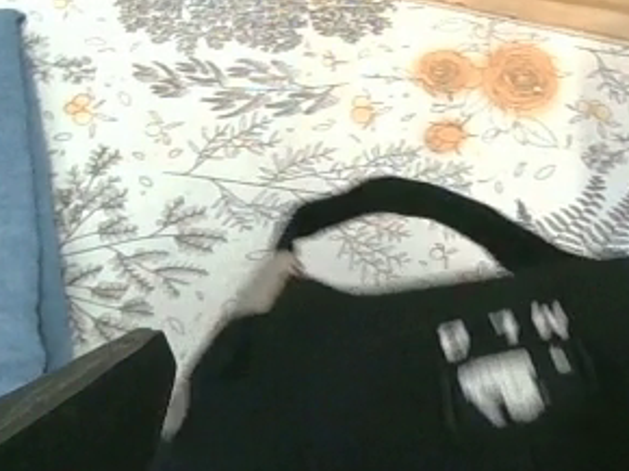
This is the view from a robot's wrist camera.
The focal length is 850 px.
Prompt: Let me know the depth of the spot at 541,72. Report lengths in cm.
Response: 44.6 cm.

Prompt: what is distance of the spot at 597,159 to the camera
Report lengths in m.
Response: Maybe 0.426 m.

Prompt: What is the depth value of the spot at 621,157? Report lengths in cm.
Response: Close to 42.6 cm.

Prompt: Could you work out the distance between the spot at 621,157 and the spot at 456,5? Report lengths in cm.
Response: Looks like 12.3 cm.

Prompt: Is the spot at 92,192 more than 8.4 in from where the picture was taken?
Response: yes

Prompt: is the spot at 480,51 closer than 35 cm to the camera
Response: no

